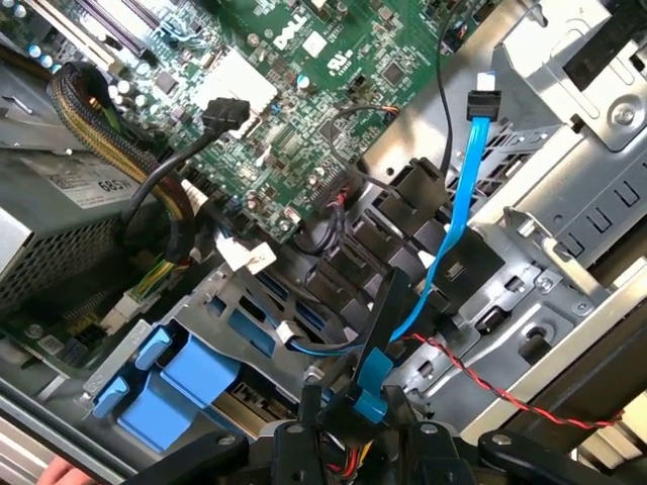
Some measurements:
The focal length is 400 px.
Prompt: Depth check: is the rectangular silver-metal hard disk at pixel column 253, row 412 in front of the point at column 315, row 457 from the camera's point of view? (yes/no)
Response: no

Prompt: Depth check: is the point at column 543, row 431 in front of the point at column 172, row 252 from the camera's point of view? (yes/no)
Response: yes

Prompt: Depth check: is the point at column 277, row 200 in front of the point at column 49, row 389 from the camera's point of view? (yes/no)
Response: no

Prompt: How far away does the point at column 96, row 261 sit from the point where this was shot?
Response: approx. 244 millimetres

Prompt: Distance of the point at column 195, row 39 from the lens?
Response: approx. 271 millimetres

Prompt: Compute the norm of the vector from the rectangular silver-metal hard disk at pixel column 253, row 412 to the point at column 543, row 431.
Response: approx. 125 millimetres

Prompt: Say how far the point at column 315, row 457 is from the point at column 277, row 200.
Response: approx. 227 millimetres

